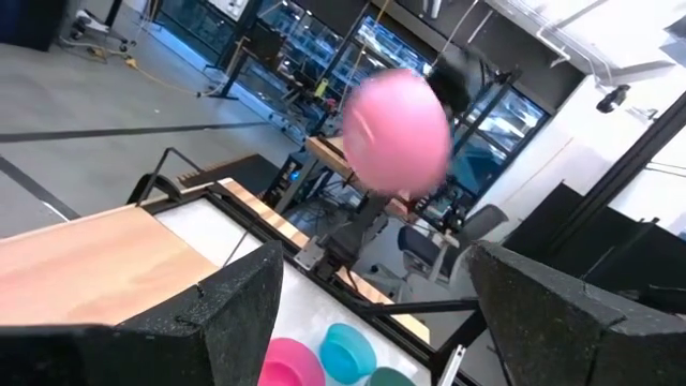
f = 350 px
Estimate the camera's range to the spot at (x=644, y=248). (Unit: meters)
Looking through the camera, the spot at (x=644, y=248) is about 2.828 meters away.
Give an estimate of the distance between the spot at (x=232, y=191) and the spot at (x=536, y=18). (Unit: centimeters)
The segment joining the spot at (x=232, y=191) and the spot at (x=536, y=18) has a length of 425.9 centimeters.
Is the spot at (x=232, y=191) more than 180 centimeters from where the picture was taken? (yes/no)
No.
